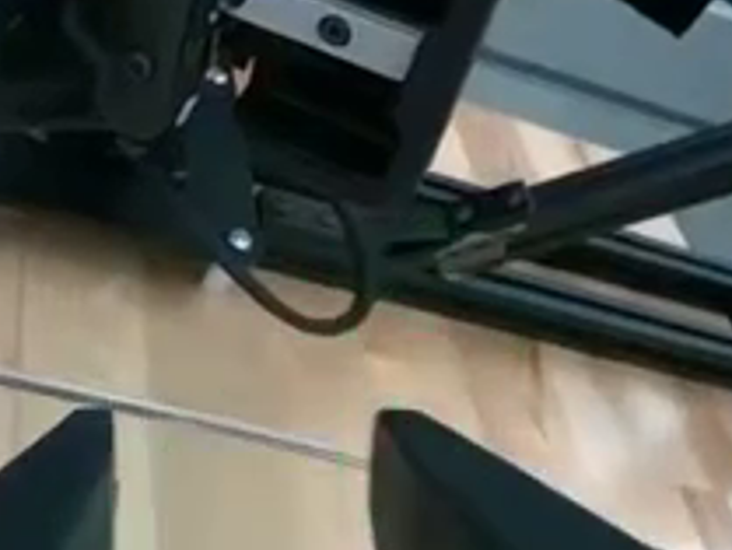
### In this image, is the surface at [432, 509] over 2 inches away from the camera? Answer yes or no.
Yes.

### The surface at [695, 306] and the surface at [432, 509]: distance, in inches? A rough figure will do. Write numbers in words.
Twenty-one inches.

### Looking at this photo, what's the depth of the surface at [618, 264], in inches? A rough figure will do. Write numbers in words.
Twenty-two inches.

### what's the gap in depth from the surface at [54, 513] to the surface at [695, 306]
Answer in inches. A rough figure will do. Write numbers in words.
Twenty inches.

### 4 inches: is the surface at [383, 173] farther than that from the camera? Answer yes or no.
Yes.

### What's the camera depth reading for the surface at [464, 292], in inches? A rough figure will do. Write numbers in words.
Nineteen inches.

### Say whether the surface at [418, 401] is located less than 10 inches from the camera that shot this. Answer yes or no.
No.

